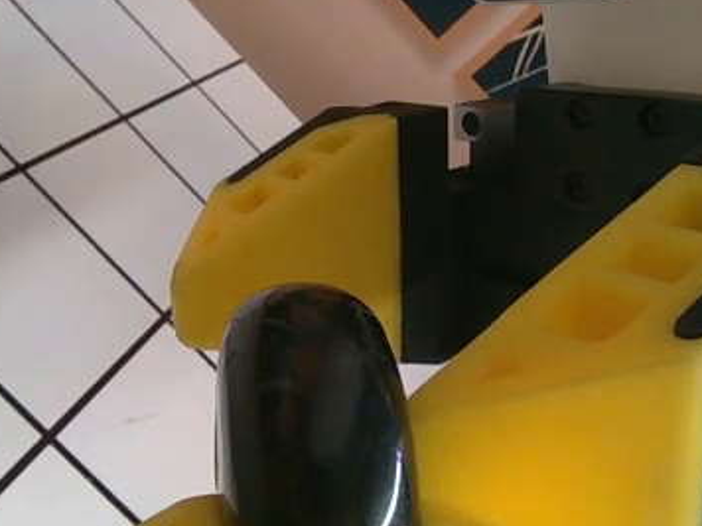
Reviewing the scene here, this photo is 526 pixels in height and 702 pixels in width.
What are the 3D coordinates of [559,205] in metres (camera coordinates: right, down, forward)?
(0.044, -0.012, 0.166)

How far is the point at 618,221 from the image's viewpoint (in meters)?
0.113

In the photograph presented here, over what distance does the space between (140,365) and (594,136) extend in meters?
0.253

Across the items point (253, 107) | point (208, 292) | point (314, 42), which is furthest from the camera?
point (314, 42)

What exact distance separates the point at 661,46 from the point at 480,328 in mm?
76

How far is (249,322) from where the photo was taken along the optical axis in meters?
0.087

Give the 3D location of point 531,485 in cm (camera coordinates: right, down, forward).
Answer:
(2.2, 2.7, 9.6)

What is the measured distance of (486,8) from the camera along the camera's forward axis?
2.098 ft

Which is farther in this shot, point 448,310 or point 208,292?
point 448,310

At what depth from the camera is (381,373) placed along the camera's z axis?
0.267 feet

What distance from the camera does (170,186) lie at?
45.0 centimetres

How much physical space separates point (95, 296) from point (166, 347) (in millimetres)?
41

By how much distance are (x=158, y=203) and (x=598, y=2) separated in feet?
1.047

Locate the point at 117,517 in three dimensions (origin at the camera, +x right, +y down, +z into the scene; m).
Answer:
(-0.090, 0.098, 0.296)

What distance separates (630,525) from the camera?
9.7 cm

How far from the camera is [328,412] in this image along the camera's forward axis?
75 mm

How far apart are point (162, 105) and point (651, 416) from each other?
1.470 feet

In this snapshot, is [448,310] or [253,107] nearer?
[448,310]

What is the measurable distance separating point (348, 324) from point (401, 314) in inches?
3.79

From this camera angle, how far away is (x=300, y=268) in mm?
159

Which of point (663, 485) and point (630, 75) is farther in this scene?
point (630, 75)

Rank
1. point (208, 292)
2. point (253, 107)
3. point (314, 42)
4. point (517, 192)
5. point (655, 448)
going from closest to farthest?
point (655, 448), point (208, 292), point (517, 192), point (253, 107), point (314, 42)

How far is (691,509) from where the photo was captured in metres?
0.095
